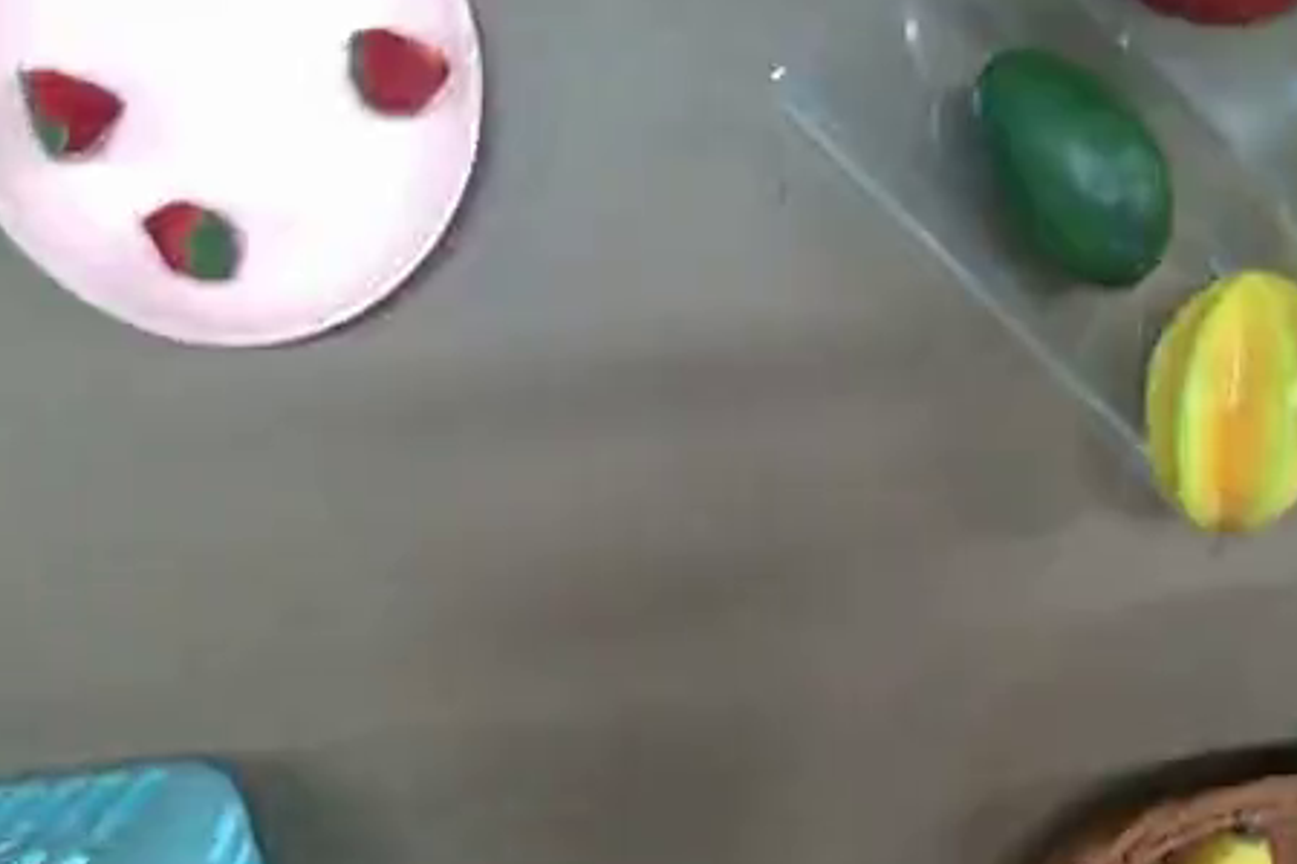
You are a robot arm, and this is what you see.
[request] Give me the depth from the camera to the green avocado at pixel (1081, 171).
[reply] 15.7 in.
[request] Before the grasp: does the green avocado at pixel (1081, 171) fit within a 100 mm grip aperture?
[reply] Yes.
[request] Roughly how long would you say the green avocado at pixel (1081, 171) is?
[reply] 3.6 in.
